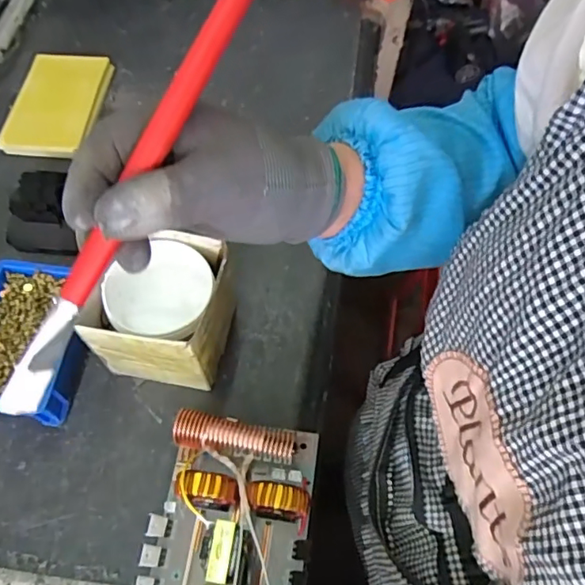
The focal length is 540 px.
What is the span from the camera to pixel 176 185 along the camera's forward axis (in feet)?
0.804

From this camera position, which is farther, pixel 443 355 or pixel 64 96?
pixel 64 96

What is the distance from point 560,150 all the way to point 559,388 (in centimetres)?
9.8

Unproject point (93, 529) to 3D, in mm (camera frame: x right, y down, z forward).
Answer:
(-174, 208, 451)

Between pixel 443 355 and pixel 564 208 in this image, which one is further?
pixel 443 355

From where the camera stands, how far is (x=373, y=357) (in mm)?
1097

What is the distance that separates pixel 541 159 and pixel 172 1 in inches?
29.88

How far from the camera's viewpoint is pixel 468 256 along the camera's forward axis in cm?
27.5

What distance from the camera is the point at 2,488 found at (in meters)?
0.470

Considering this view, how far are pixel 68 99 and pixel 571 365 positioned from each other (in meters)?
0.736

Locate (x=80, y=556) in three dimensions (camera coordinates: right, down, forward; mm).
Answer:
(-182, 227, 441)

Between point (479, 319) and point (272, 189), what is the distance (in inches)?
4.57

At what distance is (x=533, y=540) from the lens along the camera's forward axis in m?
0.204

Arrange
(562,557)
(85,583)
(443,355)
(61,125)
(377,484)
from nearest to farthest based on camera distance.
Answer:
(562,557)
(443,355)
(377,484)
(85,583)
(61,125)

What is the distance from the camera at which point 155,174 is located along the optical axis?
24.9cm

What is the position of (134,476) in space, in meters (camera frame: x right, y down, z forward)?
(-0.144, 0.167, 0.472)

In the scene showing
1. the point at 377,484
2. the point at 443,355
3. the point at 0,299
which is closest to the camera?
the point at 443,355

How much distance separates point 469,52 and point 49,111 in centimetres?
88.0

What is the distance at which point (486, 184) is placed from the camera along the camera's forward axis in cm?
35.2

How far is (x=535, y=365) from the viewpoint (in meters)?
0.220

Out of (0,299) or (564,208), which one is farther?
(0,299)

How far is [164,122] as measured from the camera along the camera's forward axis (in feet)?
0.836

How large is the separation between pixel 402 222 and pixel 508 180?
0.294 feet
